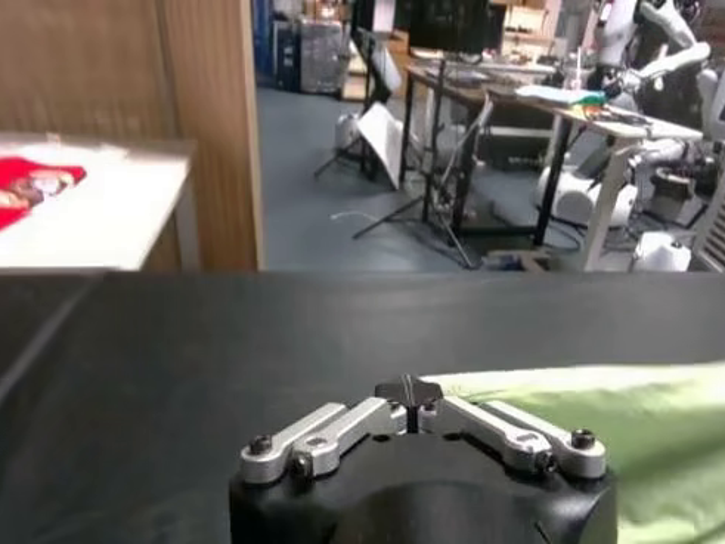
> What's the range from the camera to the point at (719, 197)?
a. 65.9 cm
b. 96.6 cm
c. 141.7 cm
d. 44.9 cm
c. 141.7 cm
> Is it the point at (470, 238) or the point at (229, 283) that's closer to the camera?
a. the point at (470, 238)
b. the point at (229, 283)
b. the point at (229, 283)
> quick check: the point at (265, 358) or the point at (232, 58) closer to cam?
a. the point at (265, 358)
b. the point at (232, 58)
a. the point at (265, 358)
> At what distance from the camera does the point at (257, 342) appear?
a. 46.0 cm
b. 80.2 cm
a. 46.0 cm
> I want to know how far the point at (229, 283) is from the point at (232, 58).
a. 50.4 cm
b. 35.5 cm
a. 50.4 cm
